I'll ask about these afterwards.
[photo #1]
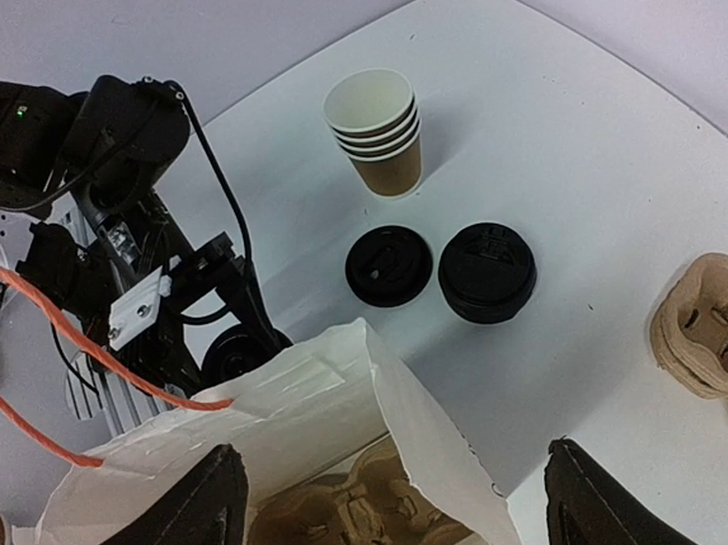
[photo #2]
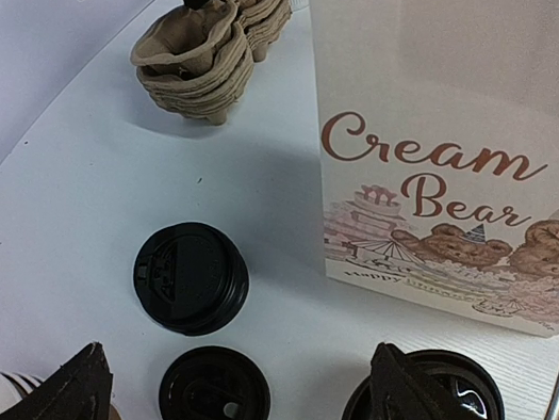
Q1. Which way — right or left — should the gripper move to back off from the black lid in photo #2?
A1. right

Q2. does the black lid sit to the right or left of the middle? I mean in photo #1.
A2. right

